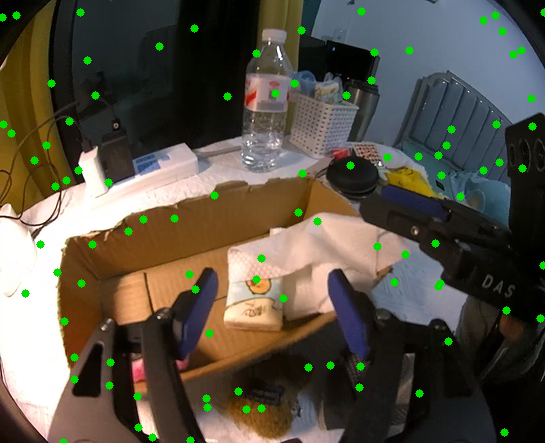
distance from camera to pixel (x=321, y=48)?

That's 116.6 centimetres.

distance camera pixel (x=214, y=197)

Its depth is about 17.7 centimetres.

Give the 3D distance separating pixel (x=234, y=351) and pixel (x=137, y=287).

The distance is about 10.9 centimetres.

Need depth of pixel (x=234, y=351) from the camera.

The camera is 14.7 centimetres from pixel (x=234, y=351).

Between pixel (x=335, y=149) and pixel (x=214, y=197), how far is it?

approx 29.2 centimetres

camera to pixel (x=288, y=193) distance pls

Maybe 21.8 centimetres.

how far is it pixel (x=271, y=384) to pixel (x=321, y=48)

The distance is about 181.6 centimetres.

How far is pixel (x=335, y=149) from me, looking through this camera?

About 37.8 centimetres.

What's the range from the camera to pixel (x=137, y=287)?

Its depth is about 16.5 centimetres.

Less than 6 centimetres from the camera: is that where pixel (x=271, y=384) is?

No.

